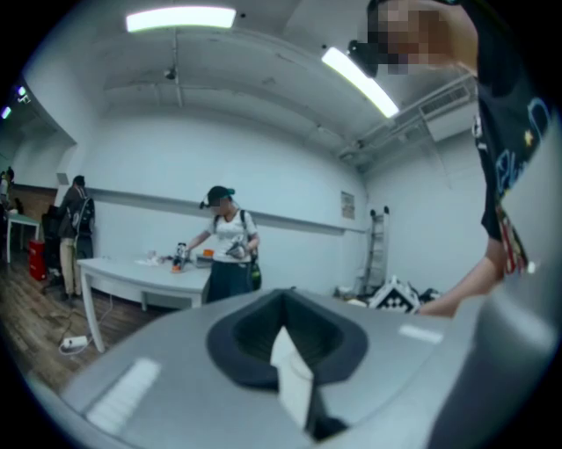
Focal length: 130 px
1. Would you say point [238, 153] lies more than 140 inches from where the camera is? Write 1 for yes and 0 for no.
0
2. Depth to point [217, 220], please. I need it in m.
Looks like 1.176 metres.
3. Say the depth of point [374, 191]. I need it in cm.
264.9 centimetres or so.
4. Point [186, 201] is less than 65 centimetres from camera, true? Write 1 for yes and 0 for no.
0
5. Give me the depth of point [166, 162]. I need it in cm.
Its depth is about 133.8 centimetres.
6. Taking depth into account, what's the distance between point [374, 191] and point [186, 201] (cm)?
358.2 centimetres or so.
